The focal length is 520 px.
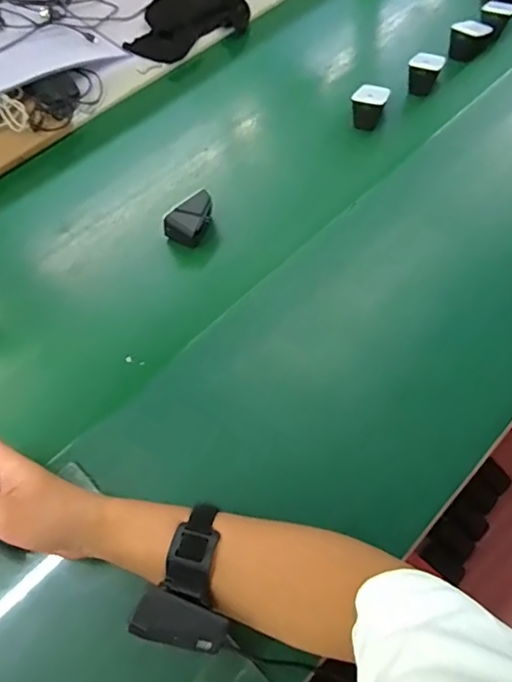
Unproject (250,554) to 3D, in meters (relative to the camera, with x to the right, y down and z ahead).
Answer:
(-0.004, 0.168, 0.404)

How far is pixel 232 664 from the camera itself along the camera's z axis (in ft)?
1.400

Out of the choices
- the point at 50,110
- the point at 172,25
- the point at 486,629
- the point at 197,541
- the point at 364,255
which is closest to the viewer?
the point at 486,629

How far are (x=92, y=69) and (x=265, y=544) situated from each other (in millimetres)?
757

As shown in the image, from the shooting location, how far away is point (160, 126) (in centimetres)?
77.3

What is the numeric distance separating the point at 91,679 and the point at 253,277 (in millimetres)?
434

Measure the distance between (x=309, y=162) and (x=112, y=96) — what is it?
32.1cm

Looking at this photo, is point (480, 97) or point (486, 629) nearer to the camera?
point (486, 629)

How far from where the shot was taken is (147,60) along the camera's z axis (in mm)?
817

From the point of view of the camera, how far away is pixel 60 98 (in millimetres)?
765

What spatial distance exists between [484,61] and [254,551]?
794mm

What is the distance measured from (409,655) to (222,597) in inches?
5.94

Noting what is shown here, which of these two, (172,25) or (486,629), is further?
(172,25)

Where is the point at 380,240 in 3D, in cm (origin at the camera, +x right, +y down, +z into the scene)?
(16.3, -13.2, 67.9)

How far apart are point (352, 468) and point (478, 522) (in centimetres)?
35.8

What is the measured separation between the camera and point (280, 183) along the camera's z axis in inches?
29.76

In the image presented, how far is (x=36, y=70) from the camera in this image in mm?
769

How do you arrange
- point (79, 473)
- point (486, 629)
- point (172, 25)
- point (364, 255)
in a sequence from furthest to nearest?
1. point (172, 25)
2. point (364, 255)
3. point (79, 473)
4. point (486, 629)

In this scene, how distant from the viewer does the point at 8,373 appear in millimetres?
584

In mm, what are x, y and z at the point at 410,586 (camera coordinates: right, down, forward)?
(106, 168, 352)

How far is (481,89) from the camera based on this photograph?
0.764 m

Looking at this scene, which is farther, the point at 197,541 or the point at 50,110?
the point at 50,110

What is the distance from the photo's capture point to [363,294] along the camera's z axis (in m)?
0.687
